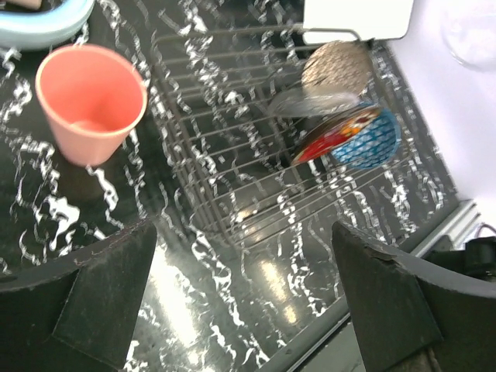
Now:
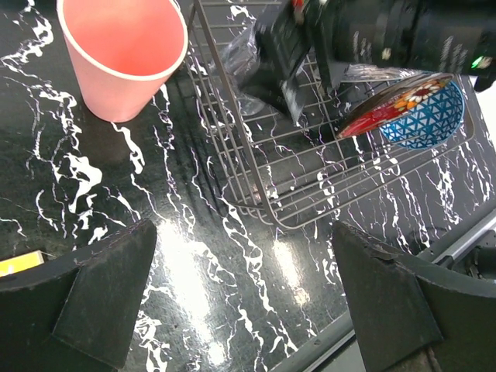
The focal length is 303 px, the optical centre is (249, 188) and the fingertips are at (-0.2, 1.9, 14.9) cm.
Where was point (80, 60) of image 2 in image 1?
[55, 123]
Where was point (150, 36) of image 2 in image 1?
[115, 96]
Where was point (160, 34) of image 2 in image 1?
[123, 94]
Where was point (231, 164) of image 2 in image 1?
[197, 194]
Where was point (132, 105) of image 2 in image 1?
[104, 150]
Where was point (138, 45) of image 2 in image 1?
[105, 101]
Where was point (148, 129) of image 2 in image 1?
[120, 169]
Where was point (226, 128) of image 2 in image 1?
[193, 162]
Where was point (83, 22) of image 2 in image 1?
[56, 90]
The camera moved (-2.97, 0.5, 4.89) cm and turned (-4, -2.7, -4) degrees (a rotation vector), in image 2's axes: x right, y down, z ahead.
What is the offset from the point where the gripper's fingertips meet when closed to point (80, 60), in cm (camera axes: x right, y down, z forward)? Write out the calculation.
Same point in image 1: (55, 123)
Lens distortion: small
Without the rotation = (55, 123) rotated by (4, 2.7, 4) degrees = (77, 90)
Shift in y = 90 - 60 = 30 px
Pixels from centre = 90 - 188 = -98 px
Depth = (focal length * move down - pixels from centre * move ahead) / shift = (303 * 0.5 - (-98) * 4.89) / 30 = (151.5 - (-479.22)) / 30 = 630.72 / 30 = 21.0 cm
Right of the camera ~ -11.8 cm
Down from the camera ~ -9.0 cm
From the fingertips = (right, down, depth) - fingertips = (-11.8, -9.0, 21.0) - (-0.2, 1.9, 14.9) = (-11.6, -10.9, 6.1) cm
If I closed now, would that point be between the fingertips? no
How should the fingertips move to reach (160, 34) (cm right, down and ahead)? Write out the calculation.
Same point in image 1: (123, 94)
Lens distortion: small
Without the rotation = (123, 94) rotated by (4, 2.7, 4) degrees = (144, 64)
Shift in y = 64 - 34 = 30 px
Pixels from centre = 64 - 188 = -124 px
Depth = (focal length * move down - pixels from centre * move ahead) / shift = (303 * 0.5 - (-124) * 4.89) / 30 = (151.5 - (-606.36)) / 30 = 757.86 / 30 = 25.3 cm
Right of the camera ~ -7.5 cm
Down from the camera ~ -13.0 cm
From the fingertips = (right, down, depth) - fingertips = (-7.5, -13.0, 25.3) - (-0.2, 1.9, 14.9) = (-7.3, -14.9, 10.4) cm
If I closed now, would that point be between the fingertips? no
